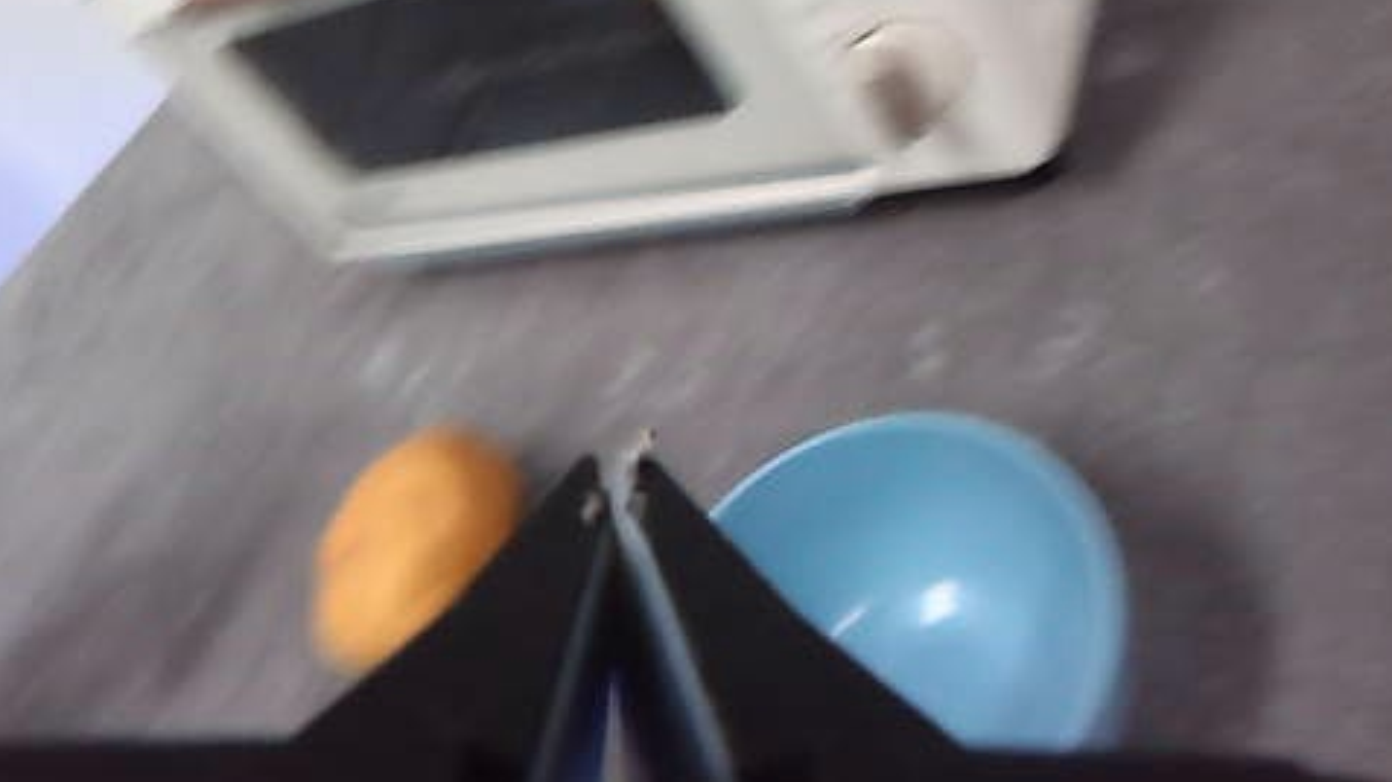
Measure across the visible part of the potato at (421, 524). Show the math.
True size ≈ 9.0 cm
Opposite edges: (313, 632), (501, 445)
Size in the image = √((501 - 313)² + (632 - 445)²) = 265 px
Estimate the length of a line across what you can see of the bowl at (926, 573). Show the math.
True size ≈ 10.7 cm
Opposite edges: (808, 438), (1124, 693)
Size in the image = √((1124 - 808)² + (693 - 438)²) = 406 px
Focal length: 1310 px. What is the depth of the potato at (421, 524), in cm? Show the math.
Distance from the camera = focal length × true size / size in the image = 1310 × 9.0 / 265 = 44.5 cm
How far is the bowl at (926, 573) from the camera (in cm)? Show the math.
Distance from the camera = focal length × true size / size in the image = 1310 × 10.7 / 406 = 34.5 cm
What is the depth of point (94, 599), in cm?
60.0
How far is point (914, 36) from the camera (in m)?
0.410
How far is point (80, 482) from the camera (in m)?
0.681
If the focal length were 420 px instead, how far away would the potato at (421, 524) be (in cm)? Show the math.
Distance from the camera = focal length × true size / size in the image = 420 × 9.0 / 265 = 14.3 cm
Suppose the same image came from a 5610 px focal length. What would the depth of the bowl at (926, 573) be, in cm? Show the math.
Distance from the camera = focal length × true size / size in the image = 5610 × 10.7 / 406 = 147.8 cm
